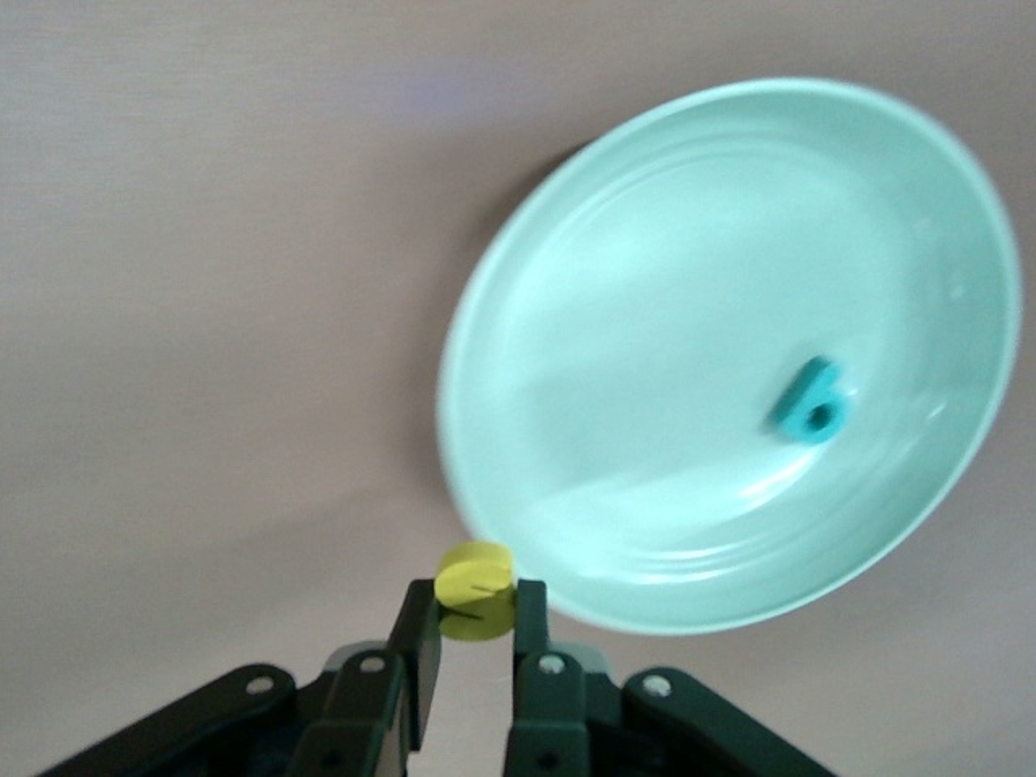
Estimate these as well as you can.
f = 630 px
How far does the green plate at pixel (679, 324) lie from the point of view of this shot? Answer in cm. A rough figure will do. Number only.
22

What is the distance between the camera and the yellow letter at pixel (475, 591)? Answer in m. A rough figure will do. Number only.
0.15

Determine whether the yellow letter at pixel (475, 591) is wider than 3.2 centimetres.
No.

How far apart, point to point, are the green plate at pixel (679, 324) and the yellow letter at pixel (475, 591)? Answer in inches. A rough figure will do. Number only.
5

